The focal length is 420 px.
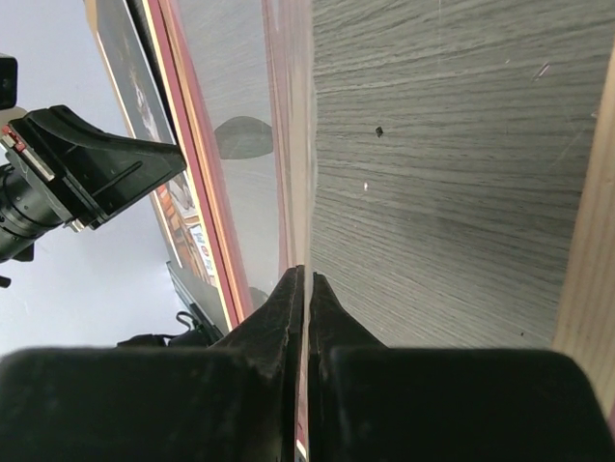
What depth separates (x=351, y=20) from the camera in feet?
0.48

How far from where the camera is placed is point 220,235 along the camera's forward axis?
380mm

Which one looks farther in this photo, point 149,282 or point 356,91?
point 149,282

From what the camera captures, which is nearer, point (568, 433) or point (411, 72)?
point (568, 433)

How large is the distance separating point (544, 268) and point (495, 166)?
0.03 meters

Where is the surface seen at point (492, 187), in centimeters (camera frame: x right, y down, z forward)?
(5.4, -1.3, 11.9)

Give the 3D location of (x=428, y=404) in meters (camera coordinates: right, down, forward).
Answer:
(0.009, 0.013, 0.031)

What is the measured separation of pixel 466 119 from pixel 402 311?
0.303 ft

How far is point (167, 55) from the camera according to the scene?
0.31 metres

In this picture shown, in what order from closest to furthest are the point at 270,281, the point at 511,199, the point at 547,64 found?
1. the point at 547,64
2. the point at 511,199
3. the point at 270,281

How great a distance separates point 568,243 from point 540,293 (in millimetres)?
19

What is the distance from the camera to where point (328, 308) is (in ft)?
0.34

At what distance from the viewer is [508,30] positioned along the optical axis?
10.0 cm

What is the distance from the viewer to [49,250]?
823mm

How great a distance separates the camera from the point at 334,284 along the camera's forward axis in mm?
231

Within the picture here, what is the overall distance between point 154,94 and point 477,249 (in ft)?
1.35

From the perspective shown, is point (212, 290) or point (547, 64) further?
point (212, 290)

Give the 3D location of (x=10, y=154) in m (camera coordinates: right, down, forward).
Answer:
(-0.228, -0.059, 0.321)

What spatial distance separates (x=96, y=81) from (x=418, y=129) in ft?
2.70

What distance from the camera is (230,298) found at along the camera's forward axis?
1.351 feet

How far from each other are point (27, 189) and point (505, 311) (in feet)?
1.19

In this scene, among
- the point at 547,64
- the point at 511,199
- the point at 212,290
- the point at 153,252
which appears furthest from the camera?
the point at 153,252

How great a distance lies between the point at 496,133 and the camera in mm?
113
